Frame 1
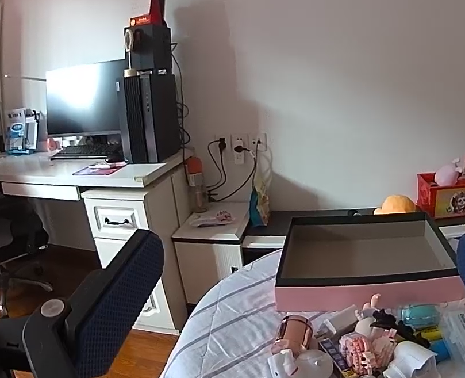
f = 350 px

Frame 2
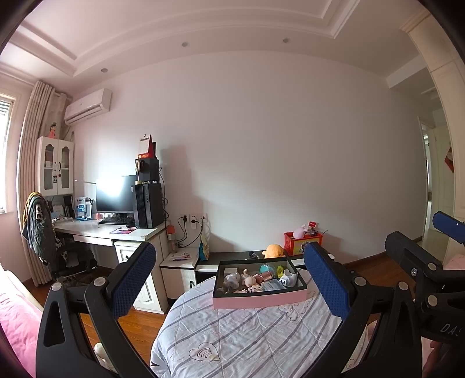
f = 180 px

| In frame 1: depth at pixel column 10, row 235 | 1.59 m. |
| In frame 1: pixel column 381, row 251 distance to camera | 0.63 m. |
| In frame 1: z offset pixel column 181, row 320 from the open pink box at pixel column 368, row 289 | 1.08 m. |
